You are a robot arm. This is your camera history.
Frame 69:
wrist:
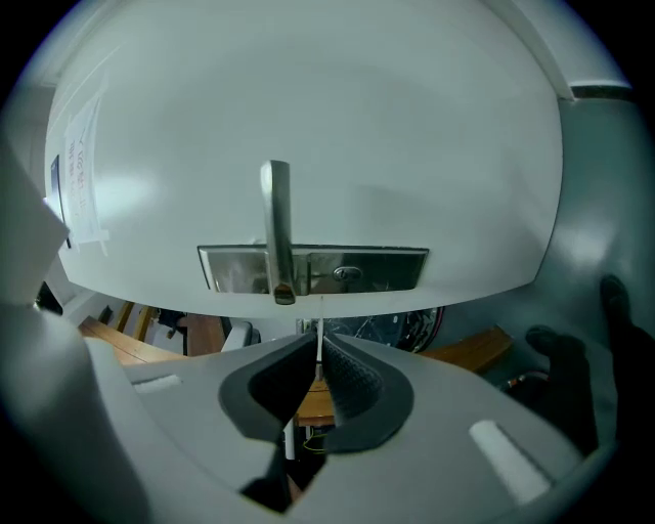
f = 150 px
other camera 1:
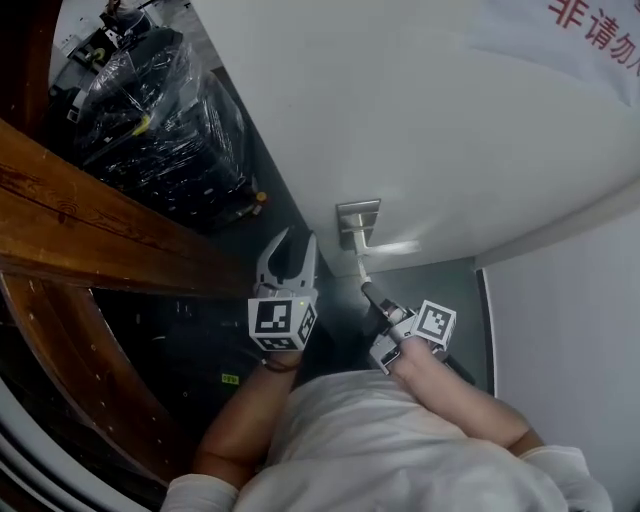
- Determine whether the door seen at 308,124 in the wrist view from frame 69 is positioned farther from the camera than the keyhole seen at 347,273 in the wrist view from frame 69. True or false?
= False
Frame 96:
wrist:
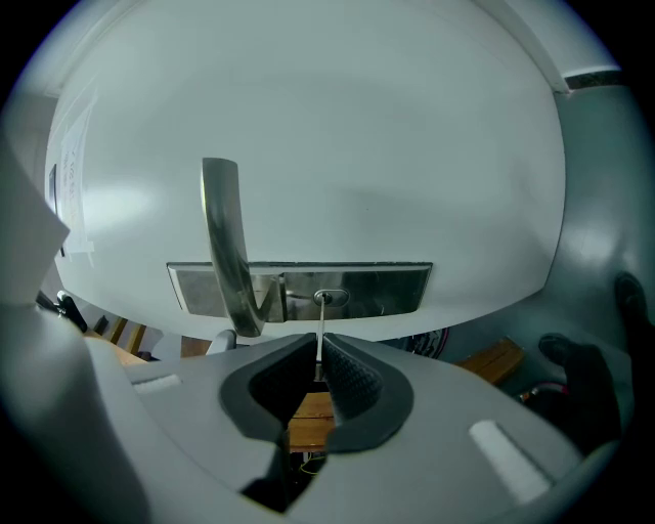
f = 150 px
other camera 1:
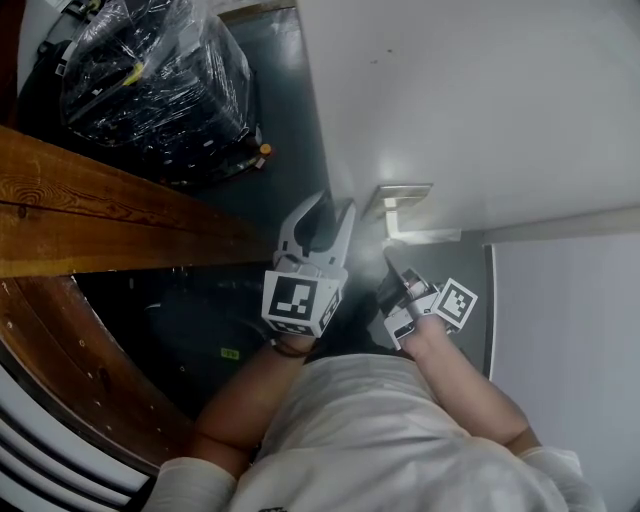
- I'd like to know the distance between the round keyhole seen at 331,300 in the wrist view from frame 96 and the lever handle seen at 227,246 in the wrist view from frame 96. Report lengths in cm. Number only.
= 12.1
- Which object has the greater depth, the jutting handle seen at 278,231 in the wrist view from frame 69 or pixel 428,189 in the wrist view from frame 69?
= pixel 428,189 in the wrist view from frame 69
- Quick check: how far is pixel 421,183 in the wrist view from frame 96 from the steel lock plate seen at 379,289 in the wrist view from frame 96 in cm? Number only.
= 12.6
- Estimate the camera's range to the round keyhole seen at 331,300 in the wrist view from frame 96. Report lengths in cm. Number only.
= 17.2
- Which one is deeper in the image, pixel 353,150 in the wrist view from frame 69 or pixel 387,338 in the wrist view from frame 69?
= pixel 387,338 in the wrist view from frame 69
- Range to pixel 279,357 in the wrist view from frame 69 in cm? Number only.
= 7.1
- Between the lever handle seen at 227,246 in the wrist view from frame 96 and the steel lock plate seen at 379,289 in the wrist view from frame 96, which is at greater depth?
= steel lock plate
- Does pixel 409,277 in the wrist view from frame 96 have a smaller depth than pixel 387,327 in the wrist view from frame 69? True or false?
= True
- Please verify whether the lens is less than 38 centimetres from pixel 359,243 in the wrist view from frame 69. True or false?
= True
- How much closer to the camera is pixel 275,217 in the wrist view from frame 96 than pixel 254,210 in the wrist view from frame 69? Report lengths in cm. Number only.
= 3.1
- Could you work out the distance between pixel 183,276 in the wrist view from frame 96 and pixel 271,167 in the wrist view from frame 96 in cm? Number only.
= 15.8
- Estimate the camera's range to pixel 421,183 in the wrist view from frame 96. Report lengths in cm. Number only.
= 14.0
